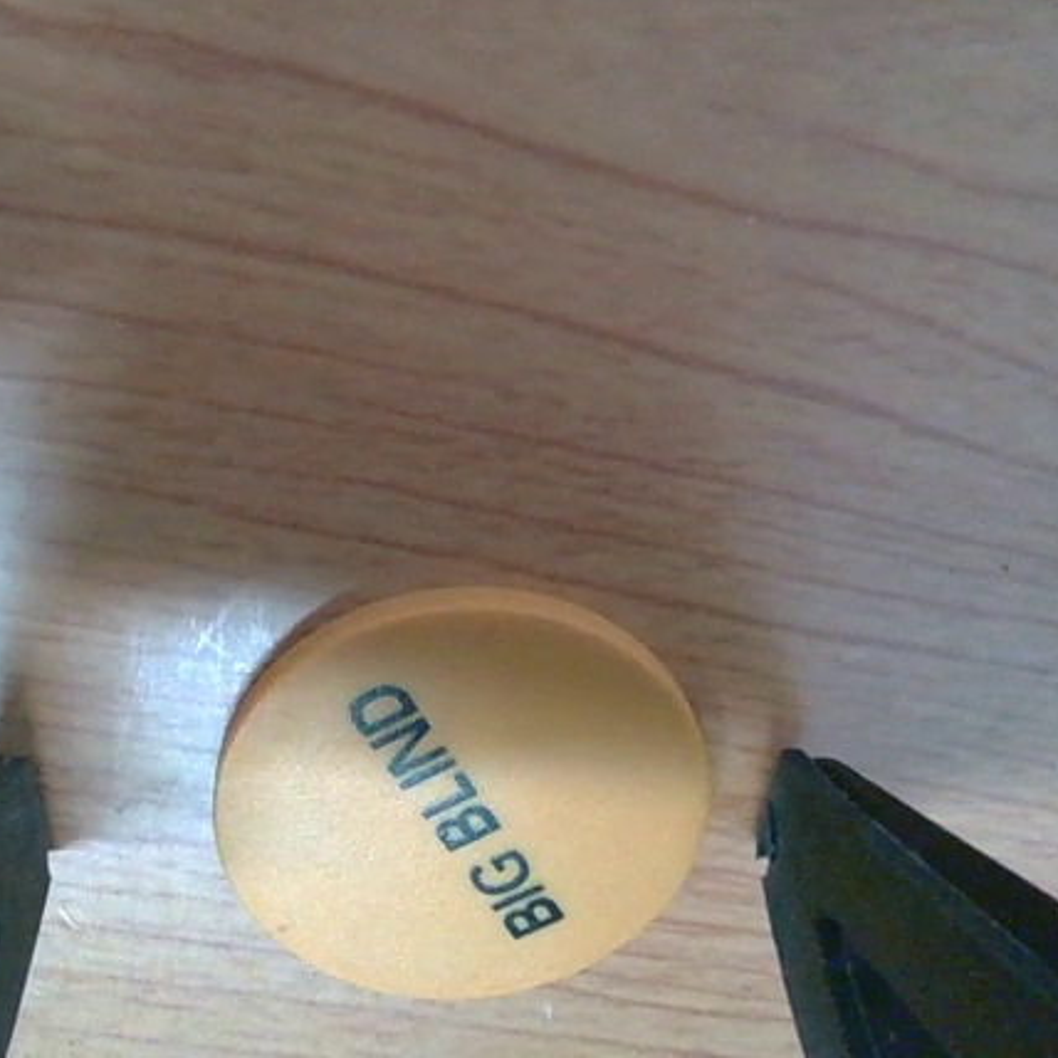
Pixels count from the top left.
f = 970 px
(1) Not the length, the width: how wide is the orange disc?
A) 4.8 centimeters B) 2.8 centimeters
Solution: A
